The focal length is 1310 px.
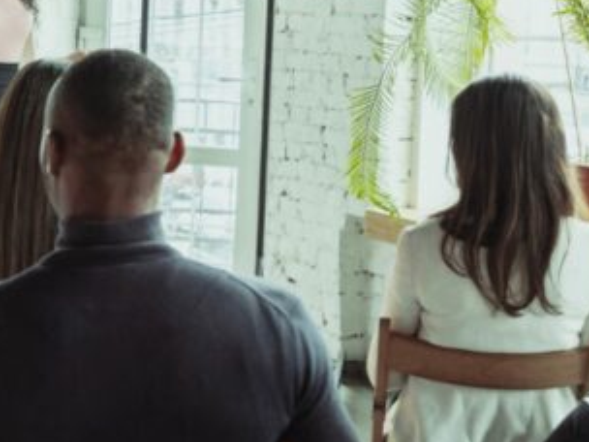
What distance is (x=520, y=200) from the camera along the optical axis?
251 centimetres

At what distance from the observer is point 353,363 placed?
5.23m

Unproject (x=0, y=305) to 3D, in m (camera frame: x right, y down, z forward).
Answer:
(-0.37, 0.11, 1.64)

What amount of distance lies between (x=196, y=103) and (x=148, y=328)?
445 cm

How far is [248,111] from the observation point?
5872 millimetres

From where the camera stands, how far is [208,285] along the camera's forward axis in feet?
5.44

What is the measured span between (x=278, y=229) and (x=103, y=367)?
154 inches

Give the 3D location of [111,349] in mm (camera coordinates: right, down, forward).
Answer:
(-225, 158, 1616)

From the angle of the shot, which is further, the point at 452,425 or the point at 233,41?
the point at 233,41

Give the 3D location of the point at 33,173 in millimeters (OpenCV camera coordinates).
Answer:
(-488, -88, 2430)

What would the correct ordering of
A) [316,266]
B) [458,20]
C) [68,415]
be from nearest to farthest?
1. [68,415]
2. [458,20]
3. [316,266]

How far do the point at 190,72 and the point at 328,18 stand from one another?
107 centimetres

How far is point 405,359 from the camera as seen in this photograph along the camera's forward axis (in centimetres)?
244

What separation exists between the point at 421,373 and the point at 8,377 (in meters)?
1.02

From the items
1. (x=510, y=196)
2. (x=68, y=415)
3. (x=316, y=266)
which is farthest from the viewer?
(x=316, y=266)

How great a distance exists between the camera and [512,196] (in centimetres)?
251

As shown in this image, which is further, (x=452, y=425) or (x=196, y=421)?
(x=452, y=425)

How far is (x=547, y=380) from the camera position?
2.42 meters

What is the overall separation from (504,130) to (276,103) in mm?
3047

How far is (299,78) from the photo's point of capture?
5323 mm

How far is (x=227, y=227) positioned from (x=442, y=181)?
52.3 inches

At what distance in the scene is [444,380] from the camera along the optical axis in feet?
8.05

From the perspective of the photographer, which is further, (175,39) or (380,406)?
(175,39)
